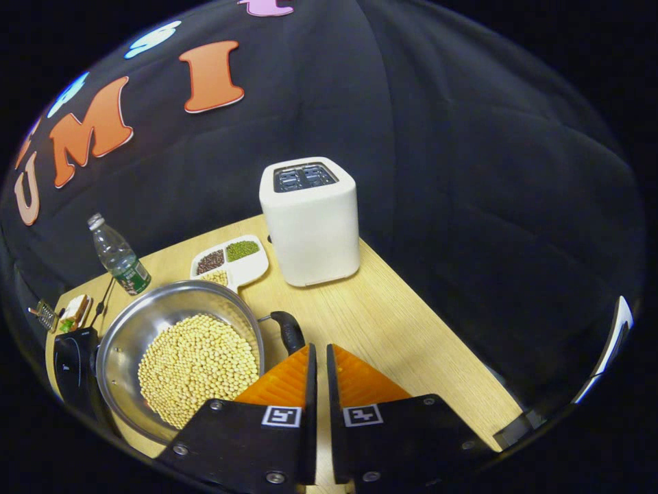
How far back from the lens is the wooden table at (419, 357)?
19.7 cm.
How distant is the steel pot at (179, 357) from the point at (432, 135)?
77.3 cm.
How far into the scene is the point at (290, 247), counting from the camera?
26.3 cm.
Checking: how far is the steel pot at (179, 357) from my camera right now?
20.5 cm.
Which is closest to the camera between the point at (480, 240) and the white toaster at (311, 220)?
The white toaster at (311, 220).
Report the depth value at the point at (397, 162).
64.0 cm.
